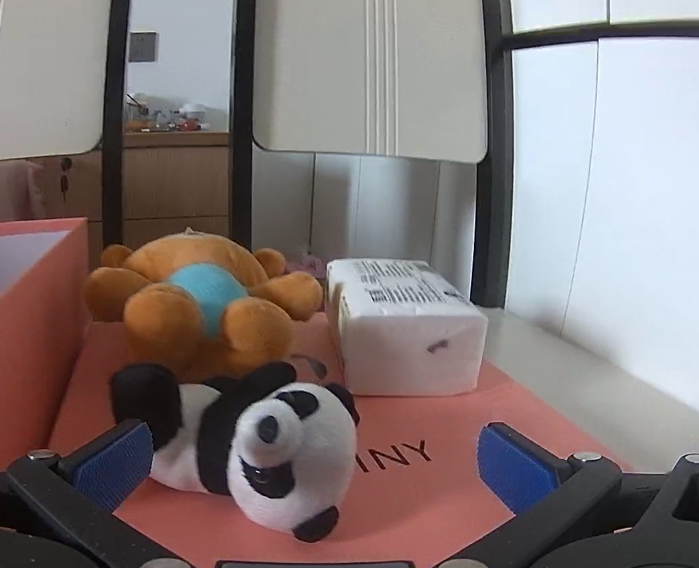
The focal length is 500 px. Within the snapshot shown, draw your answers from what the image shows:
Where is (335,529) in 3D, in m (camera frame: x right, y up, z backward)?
(-0.005, -0.101, -0.192)

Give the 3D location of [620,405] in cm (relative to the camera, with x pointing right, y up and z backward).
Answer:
(23.2, -10.0, -37.6)

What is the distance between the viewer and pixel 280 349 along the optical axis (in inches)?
10.11

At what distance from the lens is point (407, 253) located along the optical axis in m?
0.932

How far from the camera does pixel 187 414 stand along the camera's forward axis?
0.191 m

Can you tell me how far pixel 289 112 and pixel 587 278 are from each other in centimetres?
36.3

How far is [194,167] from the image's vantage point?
941 mm

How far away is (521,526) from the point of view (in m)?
0.070

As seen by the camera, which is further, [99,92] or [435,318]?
[99,92]

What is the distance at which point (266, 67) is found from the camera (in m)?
0.497

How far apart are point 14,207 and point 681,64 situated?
45.66 inches

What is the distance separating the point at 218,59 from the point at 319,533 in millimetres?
1353

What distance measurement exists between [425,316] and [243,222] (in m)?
0.276

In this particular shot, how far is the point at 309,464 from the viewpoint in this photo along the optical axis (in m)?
0.171

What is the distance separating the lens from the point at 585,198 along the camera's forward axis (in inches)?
19.70

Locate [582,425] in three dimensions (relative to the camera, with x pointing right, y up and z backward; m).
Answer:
(0.178, -0.105, -0.345)

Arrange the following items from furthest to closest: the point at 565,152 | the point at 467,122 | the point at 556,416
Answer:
1. the point at 467,122
2. the point at 565,152
3. the point at 556,416

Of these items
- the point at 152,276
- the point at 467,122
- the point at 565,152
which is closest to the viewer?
the point at 152,276

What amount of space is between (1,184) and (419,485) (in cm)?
102.1

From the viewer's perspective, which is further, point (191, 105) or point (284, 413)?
point (191, 105)

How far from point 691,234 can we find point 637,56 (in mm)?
183

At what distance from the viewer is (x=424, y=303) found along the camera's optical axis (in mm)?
306

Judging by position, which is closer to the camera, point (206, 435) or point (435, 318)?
point (206, 435)
